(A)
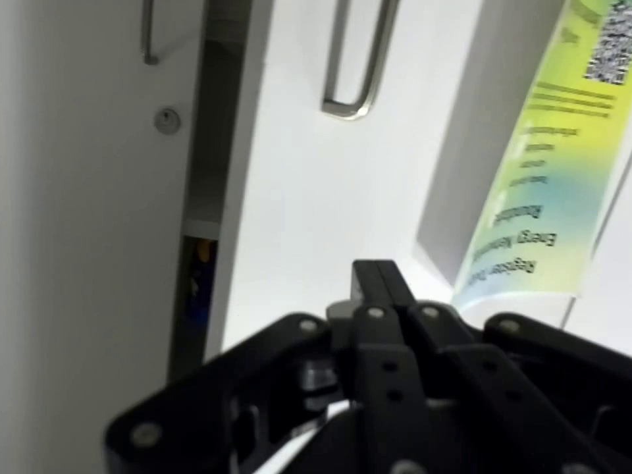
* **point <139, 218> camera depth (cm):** 47
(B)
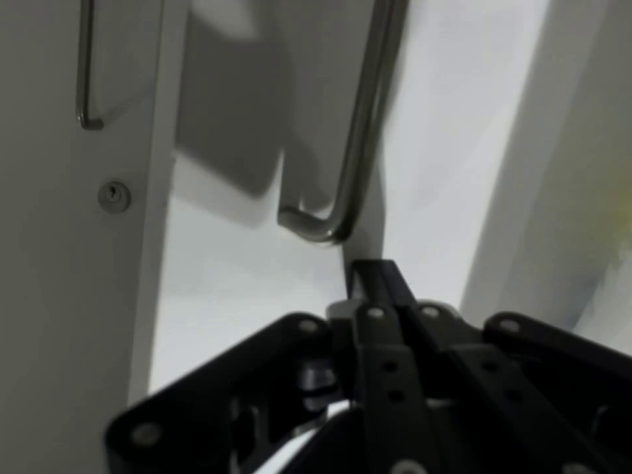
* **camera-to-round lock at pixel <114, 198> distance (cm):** 36
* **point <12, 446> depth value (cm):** 41
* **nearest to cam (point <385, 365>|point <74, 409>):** point <385, 365>
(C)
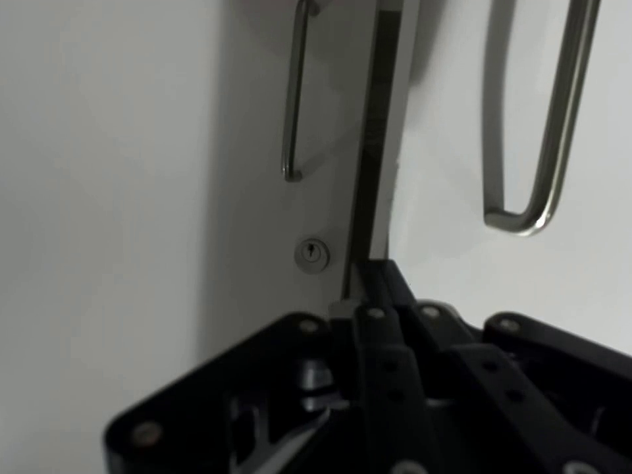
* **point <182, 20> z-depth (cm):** 31
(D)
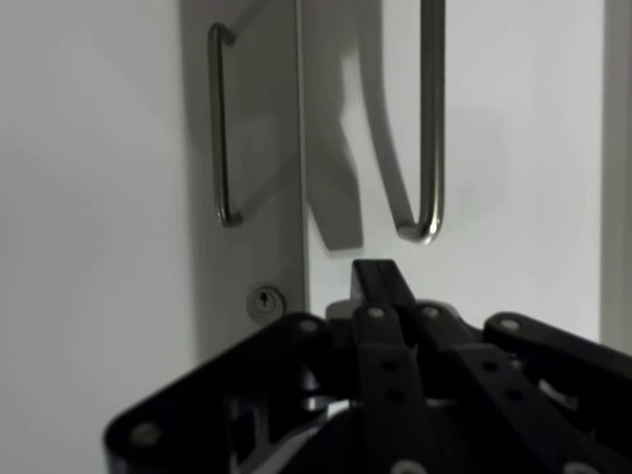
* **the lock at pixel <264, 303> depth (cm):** 29
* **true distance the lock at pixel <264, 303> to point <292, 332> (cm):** 18
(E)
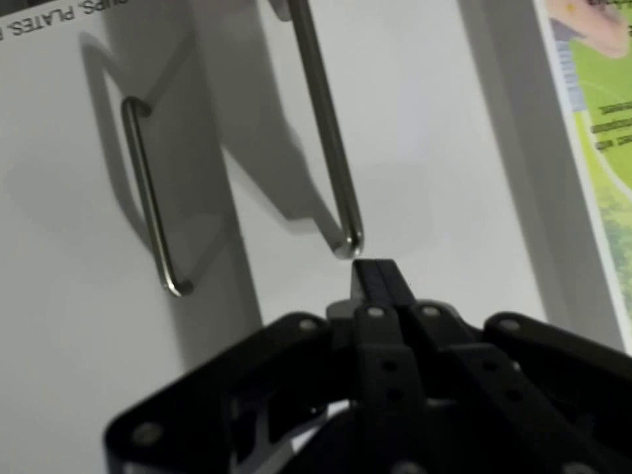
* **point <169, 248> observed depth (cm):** 27
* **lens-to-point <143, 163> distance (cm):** 26
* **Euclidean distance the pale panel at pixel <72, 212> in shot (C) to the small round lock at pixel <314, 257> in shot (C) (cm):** 19
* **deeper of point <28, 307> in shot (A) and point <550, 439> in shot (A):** point <28, 307> in shot (A)
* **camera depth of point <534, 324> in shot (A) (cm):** 13
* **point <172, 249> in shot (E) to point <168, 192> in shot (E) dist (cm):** 3
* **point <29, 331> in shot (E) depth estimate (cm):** 27
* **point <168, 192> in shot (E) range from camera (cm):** 27
